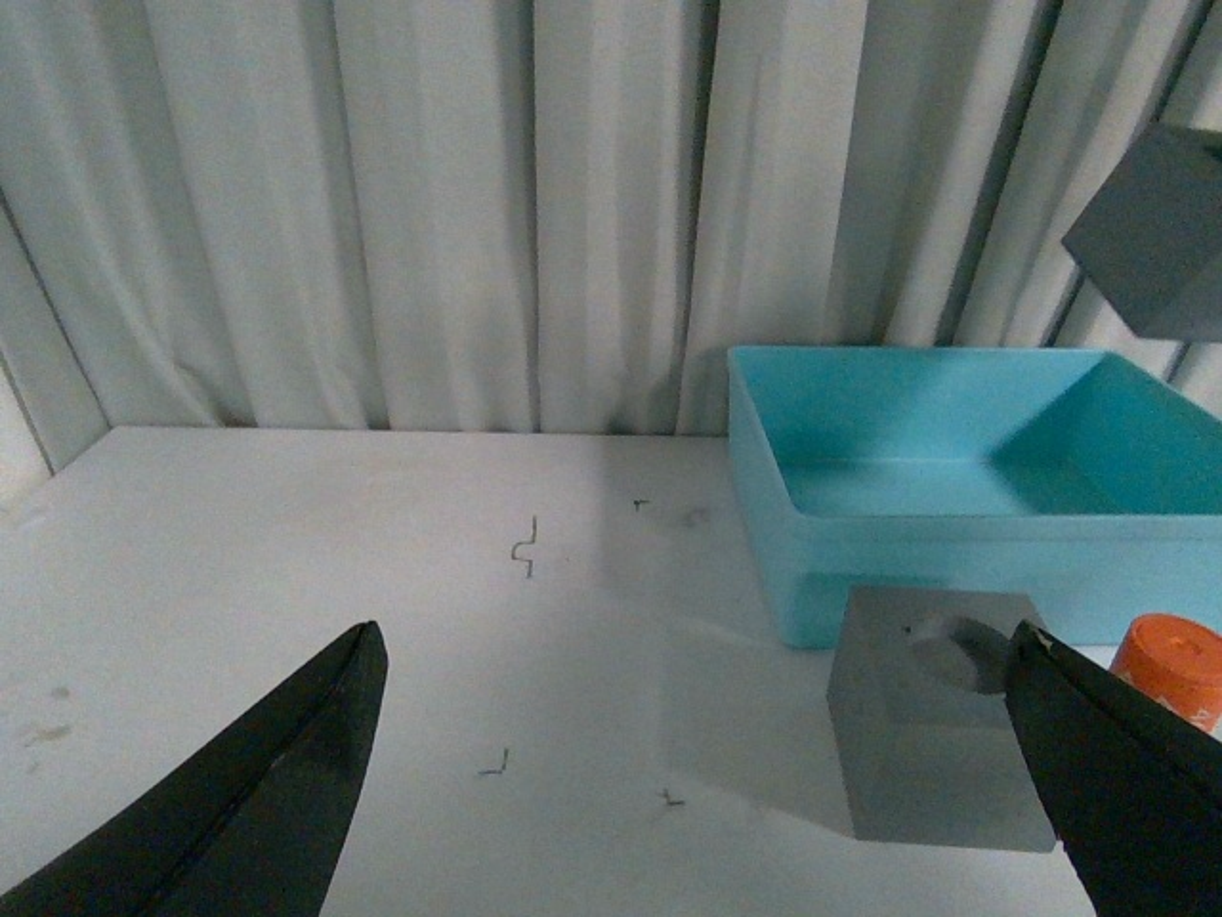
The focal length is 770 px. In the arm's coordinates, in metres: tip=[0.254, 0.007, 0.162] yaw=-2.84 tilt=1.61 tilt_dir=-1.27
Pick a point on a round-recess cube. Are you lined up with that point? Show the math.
Round-recess cube: pixel (938, 734)
Going straight down, the gripper lands: below the picture
Offset right in the picture ≈ 0.133 m
Offset up in the picture ≈ 0.145 m
Picture right, in the arm's axes = (cos(yaw), sin(yaw)) = (cos(-2.84), sin(-2.84)) = (-0.955, -0.297)
Picture up, in the arm's axes = (-sin(yaw), cos(yaw)) = (0.297, -0.955)
Move = offset right × picture right + offset up × picture up = 0.133 × (-0.955, -0.297) + 0.145 × (0.297, -0.955) = (-0.084, -0.178) m
Goal = tip + move = (0.254, 0.007) + (-0.084, -0.178) = (0.170, -0.171) m
Length of the move = √((-0.084)² + (-0.178)²) = 0.197 m
Lined up (within 0.02 m)? 0.197 ≥ 0.02, so no
